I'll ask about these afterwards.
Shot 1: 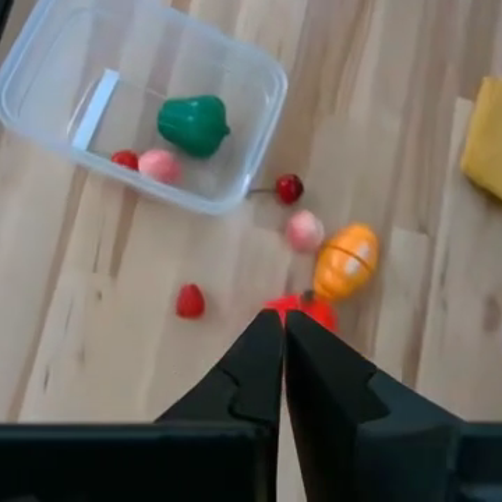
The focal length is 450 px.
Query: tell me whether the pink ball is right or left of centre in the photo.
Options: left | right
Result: left
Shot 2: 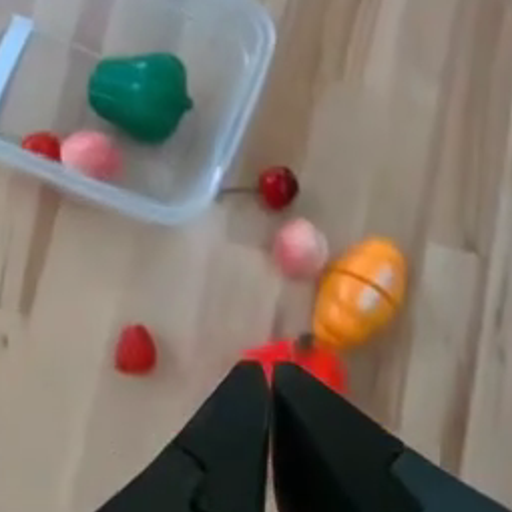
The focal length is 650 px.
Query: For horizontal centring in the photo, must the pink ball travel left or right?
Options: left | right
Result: right
